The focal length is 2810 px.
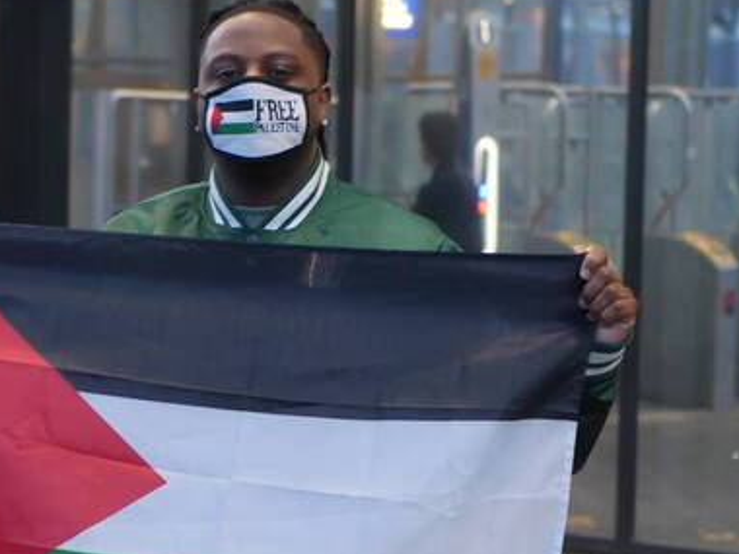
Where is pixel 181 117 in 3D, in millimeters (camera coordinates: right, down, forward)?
(-983, -837, 14750)

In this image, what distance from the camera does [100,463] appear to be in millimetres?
4213

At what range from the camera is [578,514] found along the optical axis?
12680mm

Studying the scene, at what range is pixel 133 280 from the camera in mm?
4260

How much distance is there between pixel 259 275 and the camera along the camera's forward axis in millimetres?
4182

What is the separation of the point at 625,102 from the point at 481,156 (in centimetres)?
81

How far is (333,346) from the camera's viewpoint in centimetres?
416

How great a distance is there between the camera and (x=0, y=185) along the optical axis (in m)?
15.1

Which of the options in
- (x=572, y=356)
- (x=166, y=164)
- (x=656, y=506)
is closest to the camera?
(x=572, y=356)

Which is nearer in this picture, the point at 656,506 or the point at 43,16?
the point at 656,506

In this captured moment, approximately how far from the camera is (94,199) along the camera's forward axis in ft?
48.9

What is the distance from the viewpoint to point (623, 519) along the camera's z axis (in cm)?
1241

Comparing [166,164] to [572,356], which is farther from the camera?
[166,164]

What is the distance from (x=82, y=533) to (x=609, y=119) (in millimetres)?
8489

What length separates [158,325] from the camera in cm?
424

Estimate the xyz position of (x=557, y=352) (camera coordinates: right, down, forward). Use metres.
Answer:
(0.27, 0.11, 4.12)

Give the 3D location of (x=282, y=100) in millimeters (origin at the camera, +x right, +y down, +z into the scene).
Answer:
(-127, -259, 4122)

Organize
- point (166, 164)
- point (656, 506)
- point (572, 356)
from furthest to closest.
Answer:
point (166, 164) → point (656, 506) → point (572, 356)

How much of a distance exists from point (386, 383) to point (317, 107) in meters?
0.43

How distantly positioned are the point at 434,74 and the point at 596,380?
29.6 feet

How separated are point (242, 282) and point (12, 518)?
500 millimetres

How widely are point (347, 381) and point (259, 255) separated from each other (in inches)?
9.0

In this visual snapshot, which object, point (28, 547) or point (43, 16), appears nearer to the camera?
point (28, 547)
